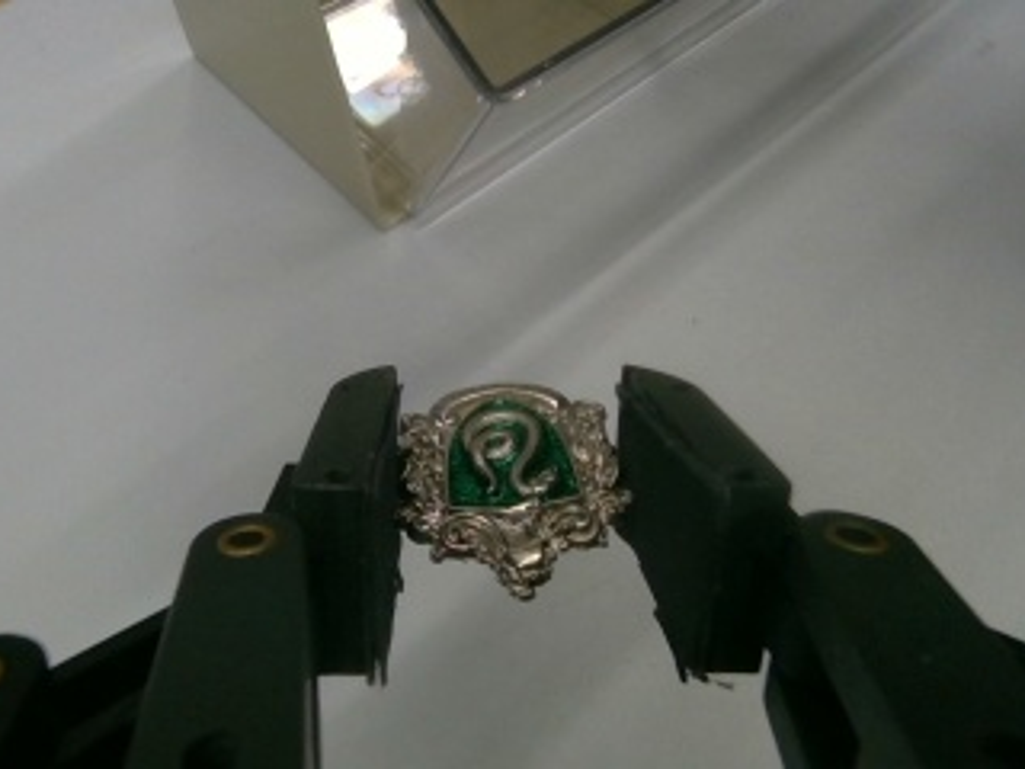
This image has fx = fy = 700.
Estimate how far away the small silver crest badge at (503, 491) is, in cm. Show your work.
Real size ≈ 2.7 cm
Opposite edges: (408, 491), (626, 491)
Apparent size = 626 - 408 = 218 px
Depth = focal length × real size / apparent size = 700 × 2.7 / 218 = 8.7 cm
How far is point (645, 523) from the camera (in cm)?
8.5
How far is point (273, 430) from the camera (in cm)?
19.8
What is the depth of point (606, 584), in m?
0.175
